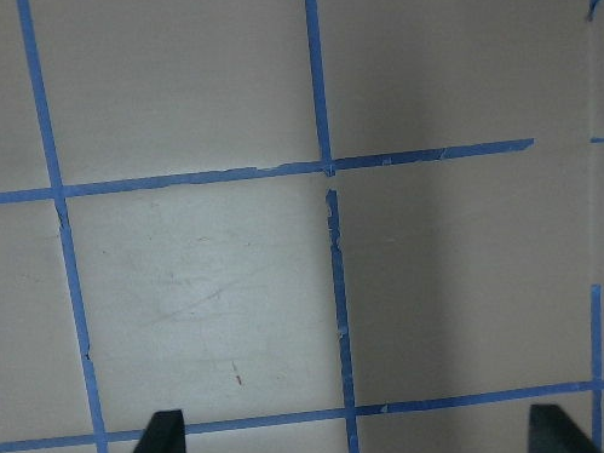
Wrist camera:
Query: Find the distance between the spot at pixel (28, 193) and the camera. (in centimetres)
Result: 50.0
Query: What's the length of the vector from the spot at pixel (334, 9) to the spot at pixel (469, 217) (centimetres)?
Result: 21.9
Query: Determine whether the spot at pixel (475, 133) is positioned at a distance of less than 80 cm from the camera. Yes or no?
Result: yes
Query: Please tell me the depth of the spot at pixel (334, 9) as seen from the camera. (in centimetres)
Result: 47.4
